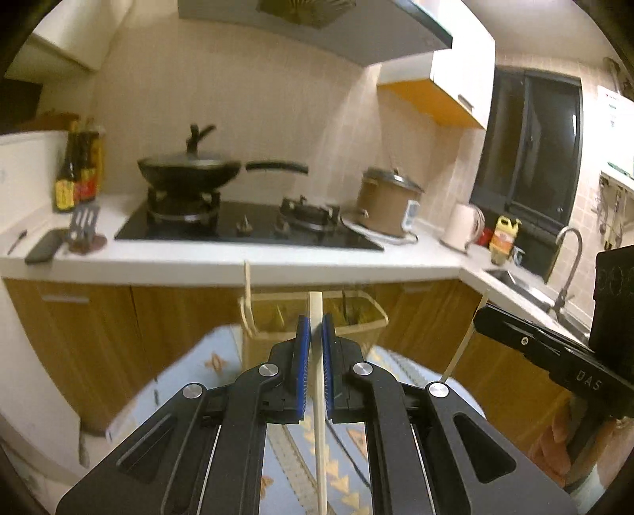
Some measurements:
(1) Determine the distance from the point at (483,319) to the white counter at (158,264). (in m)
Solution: Approx. 0.458 m
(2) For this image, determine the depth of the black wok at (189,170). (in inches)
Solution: Approx. 19.1 in
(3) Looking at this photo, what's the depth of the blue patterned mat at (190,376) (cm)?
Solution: Approx. 30.7 cm
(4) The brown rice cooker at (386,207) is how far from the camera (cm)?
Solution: Approx. 89.6 cm
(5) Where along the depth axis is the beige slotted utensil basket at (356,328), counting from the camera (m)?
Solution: Approx. 0.289 m
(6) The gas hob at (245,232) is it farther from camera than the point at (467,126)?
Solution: No
